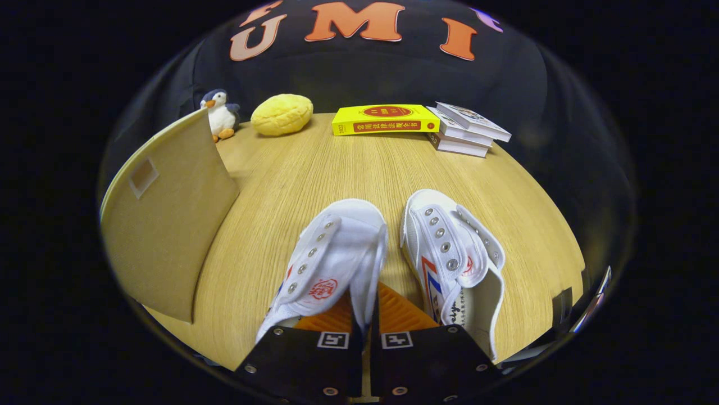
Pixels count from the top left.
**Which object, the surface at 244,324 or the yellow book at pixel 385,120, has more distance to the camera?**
The yellow book at pixel 385,120

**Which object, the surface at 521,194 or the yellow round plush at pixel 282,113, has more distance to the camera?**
The yellow round plush at pixel 282,113

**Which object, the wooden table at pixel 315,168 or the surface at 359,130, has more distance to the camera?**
The surface at 359,130

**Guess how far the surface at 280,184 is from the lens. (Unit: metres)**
0.278 metres

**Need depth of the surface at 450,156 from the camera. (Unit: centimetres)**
38.2 centimetres

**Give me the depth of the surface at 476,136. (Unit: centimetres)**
37.6 centimetres

